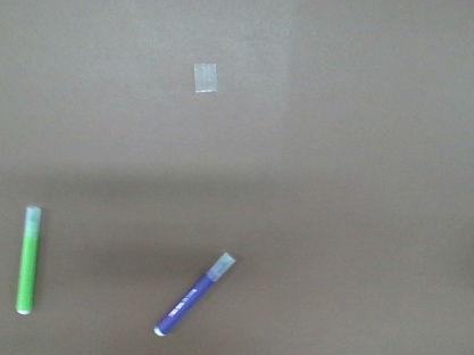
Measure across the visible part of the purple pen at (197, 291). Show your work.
Physical span ~ 13.8 cm
Opposite edges: (157, 335), (231, 256)
Apparent span = sqrt((231 - 157)**2 + (335 - 256)**2) = 108 px
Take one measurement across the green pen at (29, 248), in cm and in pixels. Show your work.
Physical span ~ 13.6 cm
Opposite edges: (23, 314), (33, 207)
Apparent span = sqrt((33 - 23)**2 + (314 - 207)**2) = 107 px
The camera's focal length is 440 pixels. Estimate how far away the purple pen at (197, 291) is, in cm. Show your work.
Depth = focal length * physical span / apparent span = 440 * 13.8 / 108 = 56.2 cm
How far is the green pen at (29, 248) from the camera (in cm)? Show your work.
Depth = focal length * physical span / apparent span = 440 * 13.6 / 107 = 55.9 cm
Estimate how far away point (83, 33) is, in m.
0.475
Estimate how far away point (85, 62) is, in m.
0.482
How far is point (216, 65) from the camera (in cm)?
48.5
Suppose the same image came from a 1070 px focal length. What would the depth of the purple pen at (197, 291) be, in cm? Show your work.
Depth = focal length * physical span / apparent span = 1070 * 13.8 / 108 = 136.7 cm
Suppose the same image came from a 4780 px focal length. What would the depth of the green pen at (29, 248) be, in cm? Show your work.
Depth = focal length * physical span / apparent span = 4780 * 13.6 / 107 = 607.6 cm
